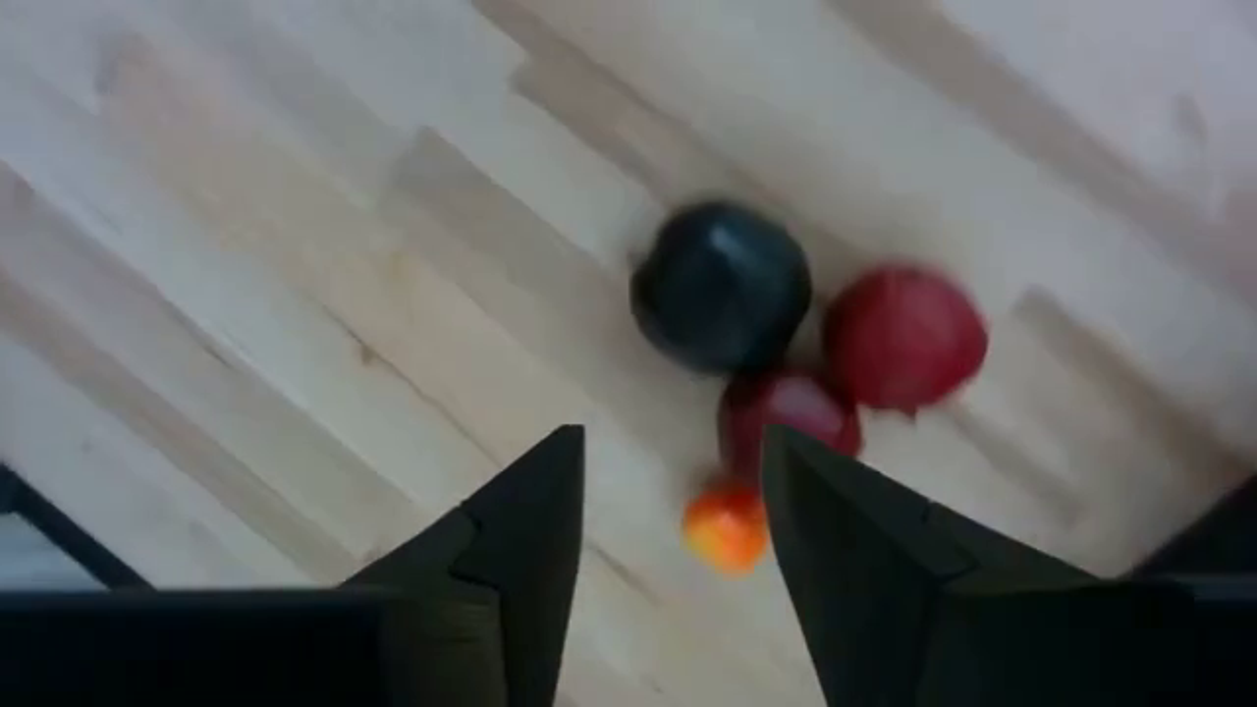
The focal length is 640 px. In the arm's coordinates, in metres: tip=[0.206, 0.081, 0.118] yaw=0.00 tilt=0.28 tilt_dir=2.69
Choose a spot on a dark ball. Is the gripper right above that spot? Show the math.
Dark ball: at (717, 289)
Spot straight below the gripper: (734, 343)
Error right in the picture ≈ -0.005 m
Error up in the picture ≈ 0.016 m
Picture right, in the arm's axes = (cos(yaw), sin(yaw)) = (cos(0.00), sin(0.00)) = (1.000, 0.000)
Picture up, in the arm's axes = (-sin(yaw), cos(yaw)) = (0.000, 1.000)
Move = error right × picture right + error up × picture up = -0.005 × (1.000, 0.000) + 0.016 × (0.000, 1.000) = (-0.005, 0.016) m
New position = tip + move = (0.206, 0.081) + (-0.005, 0.016) = (0.201, 0.097) m
Distance to move = √((-0.005)² + 0.016²) = 0.017 m
Lined up (within 0.02 m)? 0.017 < 0.02, so yes
